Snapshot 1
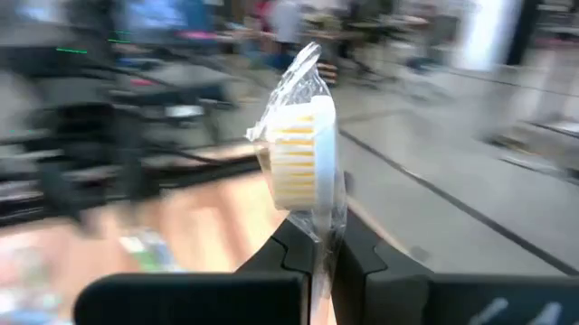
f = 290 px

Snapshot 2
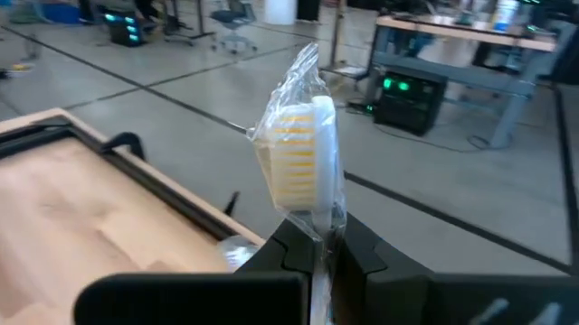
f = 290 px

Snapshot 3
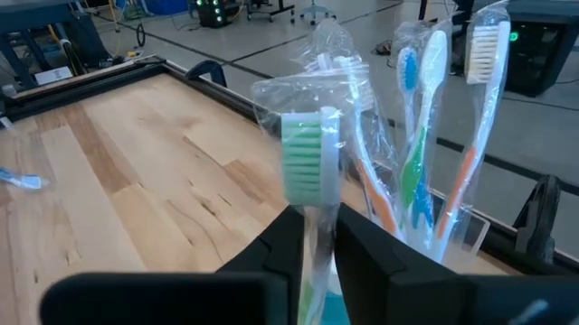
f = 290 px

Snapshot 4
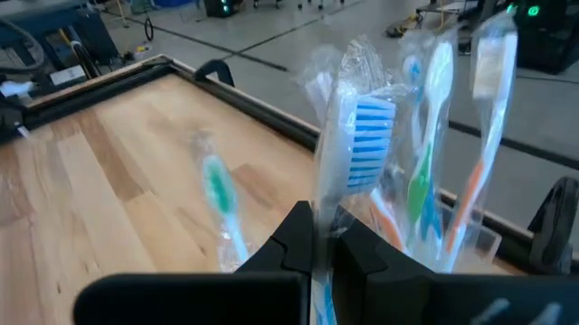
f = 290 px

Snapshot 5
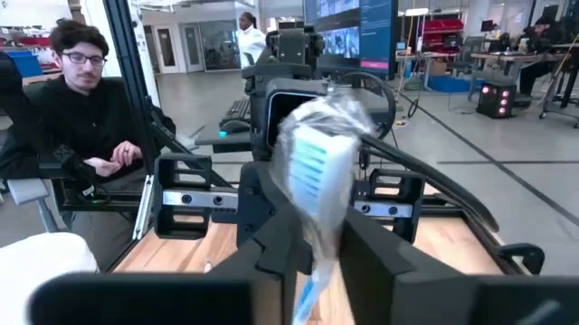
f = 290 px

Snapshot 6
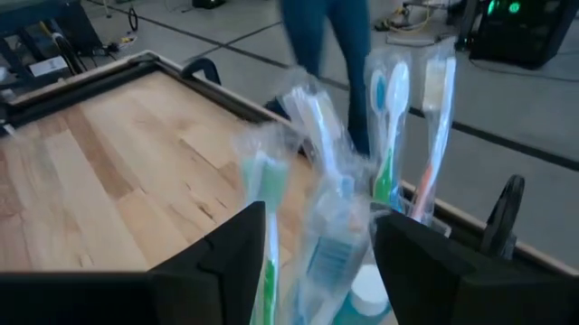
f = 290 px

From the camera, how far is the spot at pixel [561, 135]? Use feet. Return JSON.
{"value_ft": 5.1}
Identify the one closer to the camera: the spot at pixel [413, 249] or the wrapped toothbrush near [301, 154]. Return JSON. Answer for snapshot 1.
{"value": "wrapped toothbrush near [301, 154]"}
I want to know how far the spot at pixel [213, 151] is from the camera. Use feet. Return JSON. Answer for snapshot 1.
{"value_ft": 2.7}
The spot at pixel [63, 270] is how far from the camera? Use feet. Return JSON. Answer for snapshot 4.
{"value_ft": 1.0}
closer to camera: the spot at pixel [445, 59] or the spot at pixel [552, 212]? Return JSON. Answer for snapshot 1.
{"value": "spot at pixel [552, 212]"}
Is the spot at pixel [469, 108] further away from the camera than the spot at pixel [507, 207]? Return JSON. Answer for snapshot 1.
{"value": true}
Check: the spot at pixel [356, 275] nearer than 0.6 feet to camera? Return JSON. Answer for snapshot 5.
{"value": true}
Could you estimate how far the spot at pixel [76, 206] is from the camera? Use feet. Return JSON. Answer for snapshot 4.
{"value_ft": 1.2}
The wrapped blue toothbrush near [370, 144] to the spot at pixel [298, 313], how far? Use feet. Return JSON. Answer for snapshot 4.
{"value_ft": 0.2}
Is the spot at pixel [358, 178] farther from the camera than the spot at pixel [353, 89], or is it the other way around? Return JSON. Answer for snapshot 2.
{"value": "spot at pixel [353, 89]"}
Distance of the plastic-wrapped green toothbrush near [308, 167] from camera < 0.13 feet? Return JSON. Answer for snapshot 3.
{"value": false}
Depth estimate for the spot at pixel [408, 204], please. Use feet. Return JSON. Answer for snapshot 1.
{"value_ft": 6.6}
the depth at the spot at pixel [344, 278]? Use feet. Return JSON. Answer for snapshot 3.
{"value_ft": 0.3}
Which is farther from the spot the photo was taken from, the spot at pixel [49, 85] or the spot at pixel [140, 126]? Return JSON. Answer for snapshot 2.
{"value": "spot at pixel [49, 85]"}
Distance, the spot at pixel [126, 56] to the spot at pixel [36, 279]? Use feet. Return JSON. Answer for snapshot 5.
{"value_ft": 1.6}
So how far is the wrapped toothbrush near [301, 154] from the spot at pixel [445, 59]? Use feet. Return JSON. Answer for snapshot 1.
{"value_ft": 15.8}
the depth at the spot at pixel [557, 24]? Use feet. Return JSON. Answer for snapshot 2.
{"value_ft": 7.0}
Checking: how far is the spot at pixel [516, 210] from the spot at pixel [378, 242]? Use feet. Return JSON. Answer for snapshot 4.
{"value_ft": 5.0}
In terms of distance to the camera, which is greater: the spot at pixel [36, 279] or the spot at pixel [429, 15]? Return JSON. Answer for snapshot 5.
{"value": "spot at pixel [429, 15]"}
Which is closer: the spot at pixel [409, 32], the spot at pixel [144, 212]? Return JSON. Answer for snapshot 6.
{"value": "spot at pixel [144, 212]"}
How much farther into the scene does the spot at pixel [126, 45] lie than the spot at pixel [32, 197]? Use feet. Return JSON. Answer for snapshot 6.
{"value_ft": 10.3}
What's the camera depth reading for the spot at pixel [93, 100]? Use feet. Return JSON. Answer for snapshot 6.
{"value_ft": 2.0}
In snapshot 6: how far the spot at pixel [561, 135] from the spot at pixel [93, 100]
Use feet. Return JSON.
{"value_ft": 6.9}
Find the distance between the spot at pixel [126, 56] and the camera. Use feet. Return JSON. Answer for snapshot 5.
{"value_ft": 2.0}
